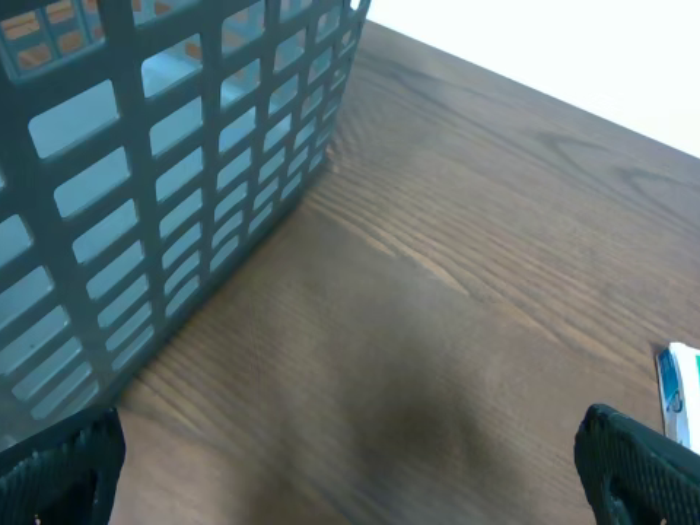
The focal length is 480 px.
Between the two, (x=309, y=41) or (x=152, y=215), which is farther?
(x=309, y=41)

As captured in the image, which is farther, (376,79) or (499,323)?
(376,79)

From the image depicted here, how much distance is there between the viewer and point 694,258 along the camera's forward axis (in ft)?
1.360

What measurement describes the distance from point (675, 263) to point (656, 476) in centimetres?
41.2

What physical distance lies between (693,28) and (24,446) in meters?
0.605

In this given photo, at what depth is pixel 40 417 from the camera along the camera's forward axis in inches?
7.26

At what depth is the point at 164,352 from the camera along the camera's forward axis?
280mm

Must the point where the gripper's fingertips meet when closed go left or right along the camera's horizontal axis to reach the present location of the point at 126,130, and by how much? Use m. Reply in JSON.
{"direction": "left", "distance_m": 0.065}

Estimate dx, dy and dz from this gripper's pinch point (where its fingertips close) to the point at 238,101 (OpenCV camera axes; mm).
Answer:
(-43, -98, 92)

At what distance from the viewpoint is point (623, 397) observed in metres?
0.315

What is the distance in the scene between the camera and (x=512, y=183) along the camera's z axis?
43.8 cm

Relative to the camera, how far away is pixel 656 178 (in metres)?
0.483

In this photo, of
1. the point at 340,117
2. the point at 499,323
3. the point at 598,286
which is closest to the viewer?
the point at 499,323

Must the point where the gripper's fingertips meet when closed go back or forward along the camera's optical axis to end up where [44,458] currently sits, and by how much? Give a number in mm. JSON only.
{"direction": "back", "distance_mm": 20}

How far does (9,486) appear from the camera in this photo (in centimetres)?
6.7

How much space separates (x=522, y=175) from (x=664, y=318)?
171 millimetres

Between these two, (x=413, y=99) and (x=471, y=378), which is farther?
(x=413, y=99)

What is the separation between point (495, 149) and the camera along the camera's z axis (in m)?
0.466

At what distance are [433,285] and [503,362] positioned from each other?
72mm

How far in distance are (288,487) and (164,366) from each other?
99 mm

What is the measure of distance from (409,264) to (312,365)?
4.38 inches

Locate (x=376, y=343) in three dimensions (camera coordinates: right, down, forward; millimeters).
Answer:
(17, 53, 309)

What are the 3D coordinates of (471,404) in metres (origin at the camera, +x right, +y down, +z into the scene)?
(0.076, 0.088, 0.294)

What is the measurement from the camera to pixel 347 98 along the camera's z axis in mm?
477

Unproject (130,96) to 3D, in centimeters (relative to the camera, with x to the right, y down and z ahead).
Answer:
(-6.2, -4.7, 13.4)

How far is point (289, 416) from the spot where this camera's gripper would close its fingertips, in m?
0.186

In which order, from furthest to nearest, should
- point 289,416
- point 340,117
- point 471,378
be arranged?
point 340,117 > point 471,378 > point 289,416
